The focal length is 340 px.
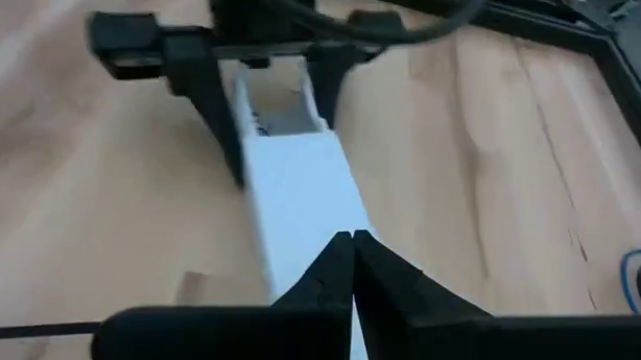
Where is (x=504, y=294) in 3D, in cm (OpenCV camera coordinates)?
(11.9, 7.5, 21.8)

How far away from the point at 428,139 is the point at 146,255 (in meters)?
0.223

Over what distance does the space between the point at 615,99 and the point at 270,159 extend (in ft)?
1.346

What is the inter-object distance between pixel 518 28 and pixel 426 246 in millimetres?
332

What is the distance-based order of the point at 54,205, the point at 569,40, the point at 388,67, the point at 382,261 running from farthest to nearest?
the point at 569,40 → the point at 388,67 → the point at 54,205 → the point at 382,261

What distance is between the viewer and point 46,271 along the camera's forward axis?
172 millimetres

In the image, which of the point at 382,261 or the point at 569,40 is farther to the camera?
the point at 569,40

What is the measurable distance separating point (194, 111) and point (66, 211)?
0.105 metres

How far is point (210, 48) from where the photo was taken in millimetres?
187

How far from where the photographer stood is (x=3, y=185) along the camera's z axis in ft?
0.631

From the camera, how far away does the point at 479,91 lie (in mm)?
333

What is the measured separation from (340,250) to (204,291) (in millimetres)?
124

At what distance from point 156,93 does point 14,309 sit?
0.521 ft

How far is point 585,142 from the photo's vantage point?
32.3 cm

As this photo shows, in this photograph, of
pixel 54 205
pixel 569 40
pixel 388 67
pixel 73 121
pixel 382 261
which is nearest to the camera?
pixel 382 261

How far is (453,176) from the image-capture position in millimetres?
265

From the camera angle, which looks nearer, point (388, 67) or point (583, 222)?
point (583, 222)

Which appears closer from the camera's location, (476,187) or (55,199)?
(55,199)

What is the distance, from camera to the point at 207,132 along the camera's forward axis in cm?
24.2

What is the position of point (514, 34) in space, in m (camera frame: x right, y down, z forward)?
(0.234, -0.175, 0.408)

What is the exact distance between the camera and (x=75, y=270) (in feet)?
0.573

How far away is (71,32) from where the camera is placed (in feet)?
0.884

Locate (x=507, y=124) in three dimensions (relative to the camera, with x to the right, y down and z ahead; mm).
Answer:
(175, -52, 315)
